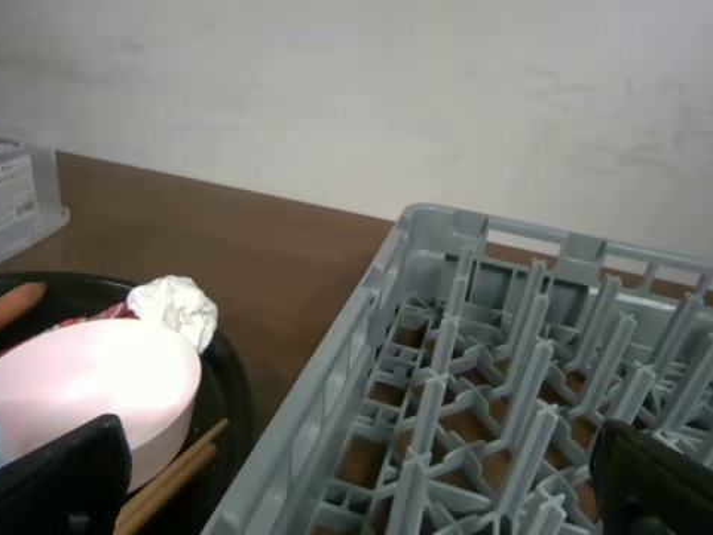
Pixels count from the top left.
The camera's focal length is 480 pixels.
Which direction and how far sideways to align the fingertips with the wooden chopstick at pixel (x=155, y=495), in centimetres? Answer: left: 10.4 cm
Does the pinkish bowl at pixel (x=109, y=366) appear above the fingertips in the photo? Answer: yes
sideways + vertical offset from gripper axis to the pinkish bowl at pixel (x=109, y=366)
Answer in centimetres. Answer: left: 16.2 cm, then down: 12.0 cm
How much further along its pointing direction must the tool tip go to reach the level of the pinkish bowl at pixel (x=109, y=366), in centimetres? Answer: ~18.6 cm
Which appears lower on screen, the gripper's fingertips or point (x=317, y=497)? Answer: point (x=317, y=497)
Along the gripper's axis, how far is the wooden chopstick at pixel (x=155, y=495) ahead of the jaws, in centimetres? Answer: ~10.5 cm
